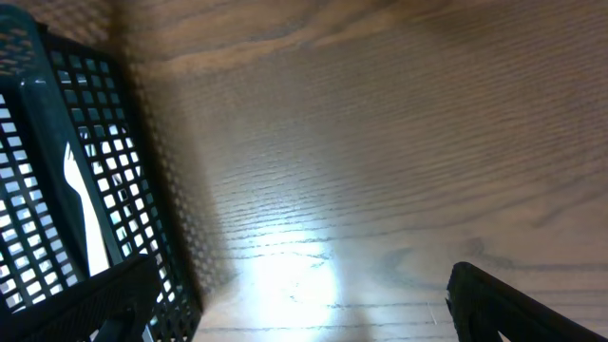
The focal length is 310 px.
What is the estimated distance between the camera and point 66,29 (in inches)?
10.29

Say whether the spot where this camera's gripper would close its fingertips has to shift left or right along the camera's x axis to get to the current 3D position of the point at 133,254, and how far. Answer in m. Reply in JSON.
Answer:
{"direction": "left", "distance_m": 0.122}

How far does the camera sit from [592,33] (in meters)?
0.216

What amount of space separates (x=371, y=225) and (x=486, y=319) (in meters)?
0.191

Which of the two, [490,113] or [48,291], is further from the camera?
[48,291]

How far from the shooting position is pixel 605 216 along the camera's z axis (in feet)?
0.792

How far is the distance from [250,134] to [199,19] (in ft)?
0.329

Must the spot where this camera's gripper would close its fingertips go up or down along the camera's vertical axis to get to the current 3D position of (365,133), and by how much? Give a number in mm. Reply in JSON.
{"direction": "up", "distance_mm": 64}

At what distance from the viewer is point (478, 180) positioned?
248 mm

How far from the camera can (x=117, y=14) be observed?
25.3 centimetres

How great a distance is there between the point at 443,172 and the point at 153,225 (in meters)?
0.244

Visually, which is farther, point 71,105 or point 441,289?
point 441,289

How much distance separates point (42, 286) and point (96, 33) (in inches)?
8.72

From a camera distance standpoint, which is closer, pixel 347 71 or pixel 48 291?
pixel 347 71

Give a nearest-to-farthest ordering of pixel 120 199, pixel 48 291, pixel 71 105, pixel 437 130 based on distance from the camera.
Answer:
pixel 71 105, pixel 120 199, pixel 437 130, pixel 48 291

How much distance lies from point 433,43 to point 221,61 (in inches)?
6.53

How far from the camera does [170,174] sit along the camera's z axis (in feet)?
0.915

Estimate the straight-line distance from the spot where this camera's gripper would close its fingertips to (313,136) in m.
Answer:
0.173

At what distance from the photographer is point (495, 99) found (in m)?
0.233

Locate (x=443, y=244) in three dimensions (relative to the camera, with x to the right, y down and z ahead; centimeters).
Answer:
(12.1, 6.4, 26.3)

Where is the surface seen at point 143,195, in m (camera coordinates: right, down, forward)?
(-0.130, 0.021, 0.253)

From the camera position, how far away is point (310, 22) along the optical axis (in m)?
0.237

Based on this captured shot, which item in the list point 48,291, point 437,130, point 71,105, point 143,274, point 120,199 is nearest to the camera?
point 143,274

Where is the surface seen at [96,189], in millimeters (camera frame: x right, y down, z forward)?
(-130, 13, 195)

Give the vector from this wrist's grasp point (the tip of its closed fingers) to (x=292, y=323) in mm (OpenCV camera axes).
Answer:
(-9, 115, 203)

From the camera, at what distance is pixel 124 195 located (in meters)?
0.230

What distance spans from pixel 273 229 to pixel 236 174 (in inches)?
2.35
